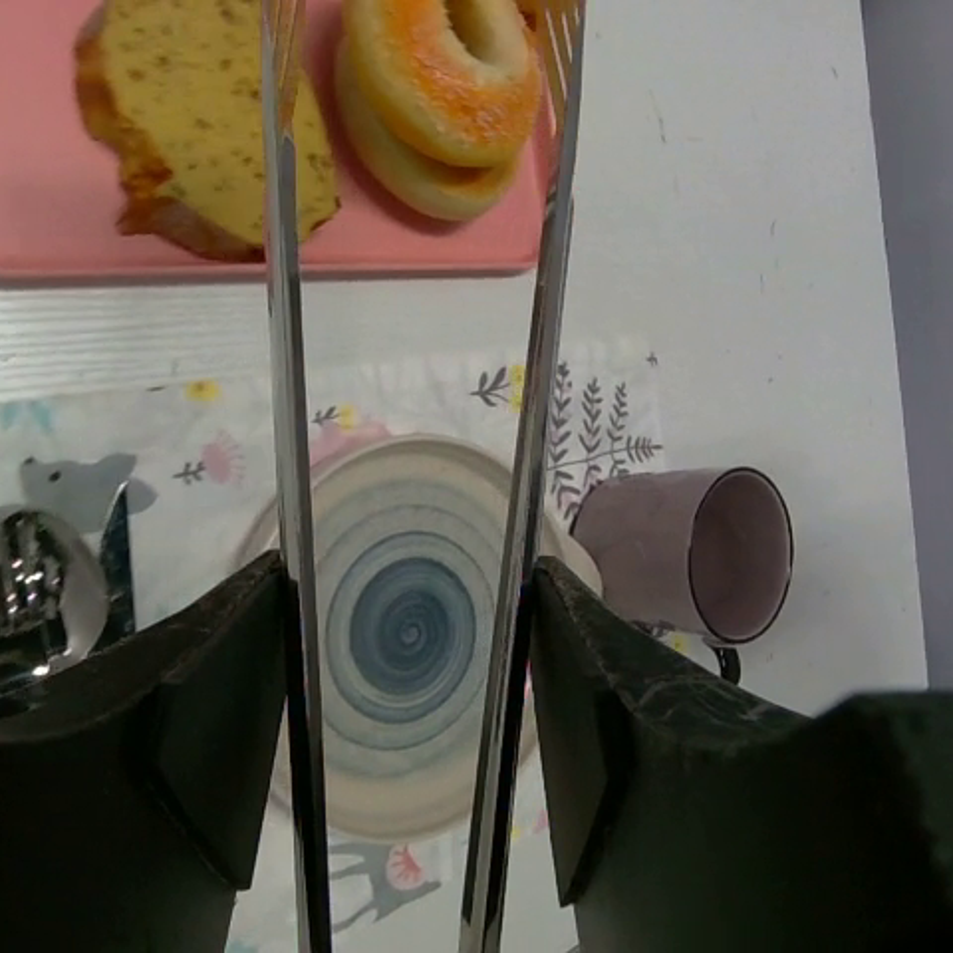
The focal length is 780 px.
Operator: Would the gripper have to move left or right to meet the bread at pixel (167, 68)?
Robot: left
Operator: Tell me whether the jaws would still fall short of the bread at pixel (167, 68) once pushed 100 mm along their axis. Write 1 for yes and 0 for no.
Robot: 1
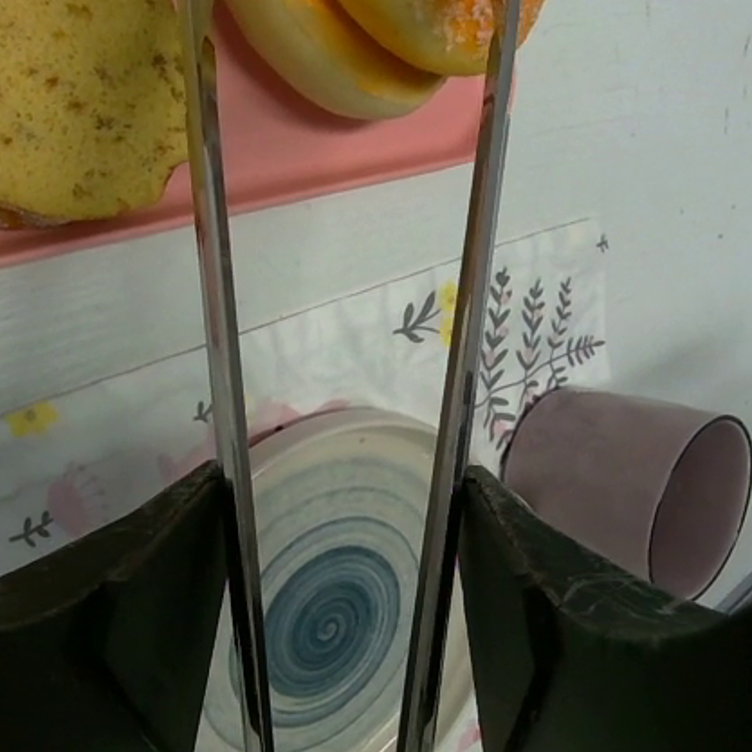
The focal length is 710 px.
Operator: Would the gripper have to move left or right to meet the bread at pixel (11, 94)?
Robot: left
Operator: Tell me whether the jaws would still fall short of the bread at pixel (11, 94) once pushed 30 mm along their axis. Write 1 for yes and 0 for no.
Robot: 1
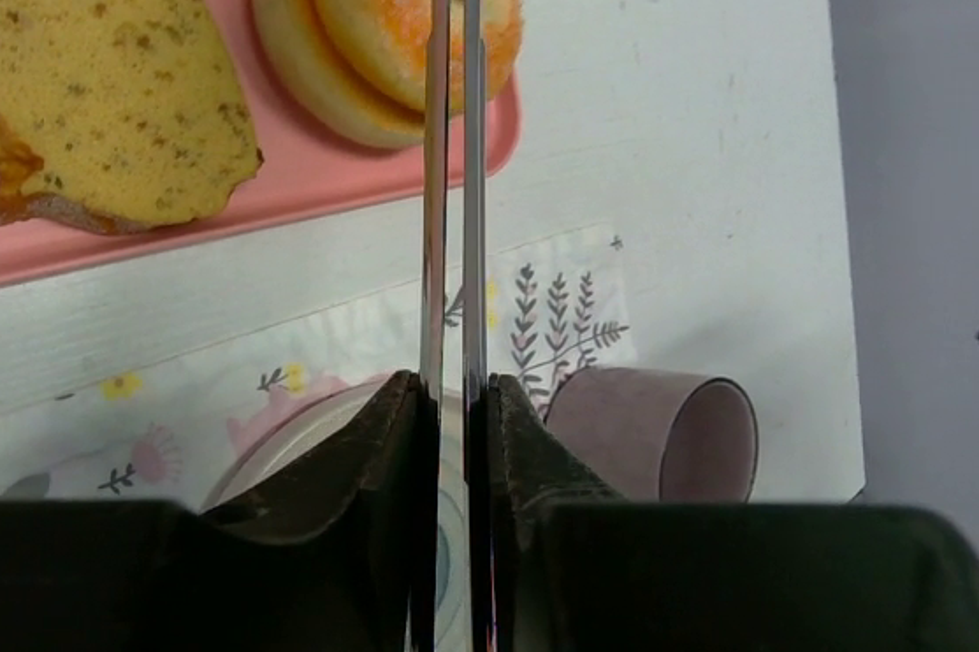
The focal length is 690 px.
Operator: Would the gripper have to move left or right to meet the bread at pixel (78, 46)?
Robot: left
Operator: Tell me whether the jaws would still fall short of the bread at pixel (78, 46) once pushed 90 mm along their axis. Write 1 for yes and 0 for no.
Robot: 1
